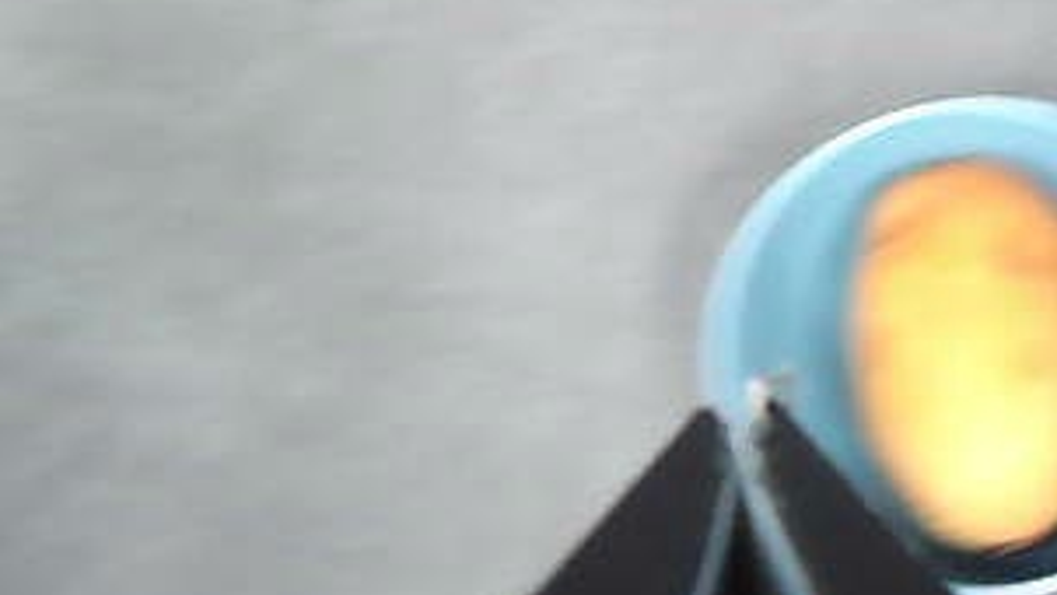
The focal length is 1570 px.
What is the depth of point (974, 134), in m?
0.389
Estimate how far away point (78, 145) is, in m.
0.523
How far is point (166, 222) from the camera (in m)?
0.501
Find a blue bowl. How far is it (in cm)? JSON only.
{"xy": [775, 302], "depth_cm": 39.4}
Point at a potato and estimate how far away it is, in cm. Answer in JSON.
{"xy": [985, 327], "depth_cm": 35.3}
